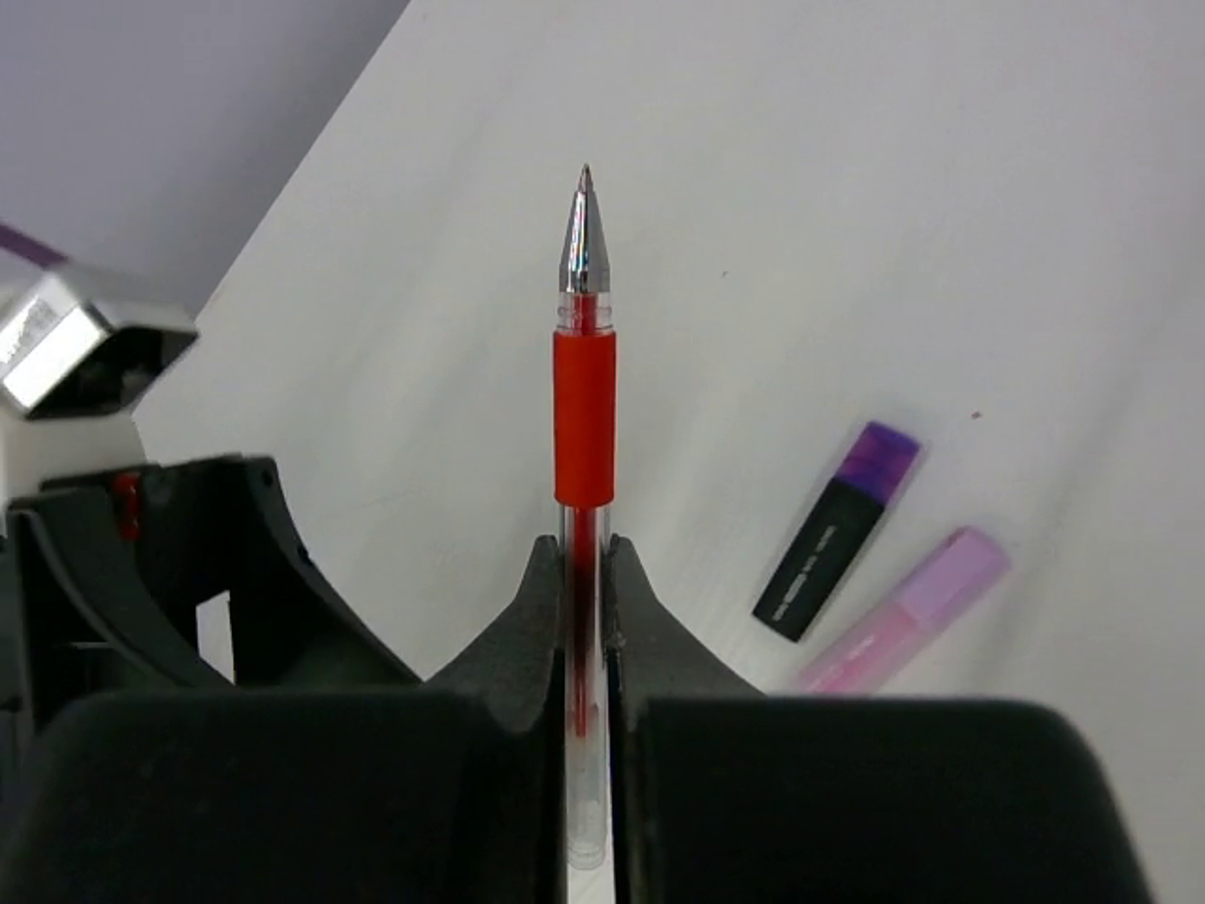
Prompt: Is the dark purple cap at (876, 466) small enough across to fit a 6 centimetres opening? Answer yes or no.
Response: Yes.

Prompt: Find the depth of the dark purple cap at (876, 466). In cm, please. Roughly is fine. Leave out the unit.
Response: 33

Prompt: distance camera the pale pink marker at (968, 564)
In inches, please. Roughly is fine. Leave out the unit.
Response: 12

